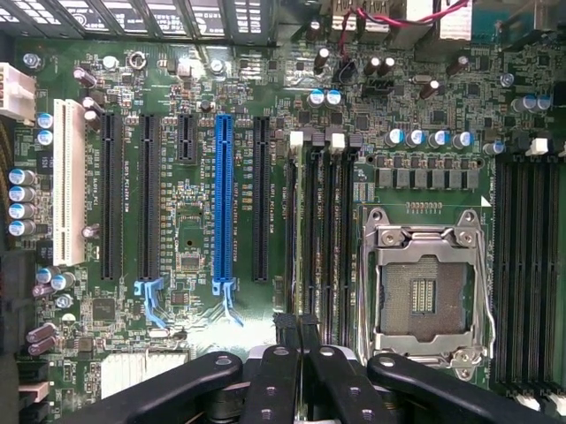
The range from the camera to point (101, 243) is 7.5 in.
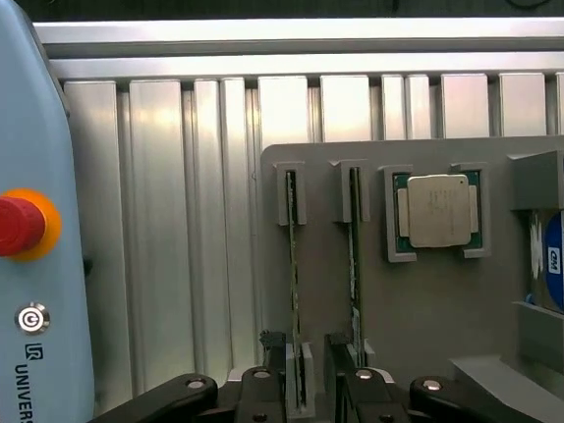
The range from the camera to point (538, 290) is 9.2 in.
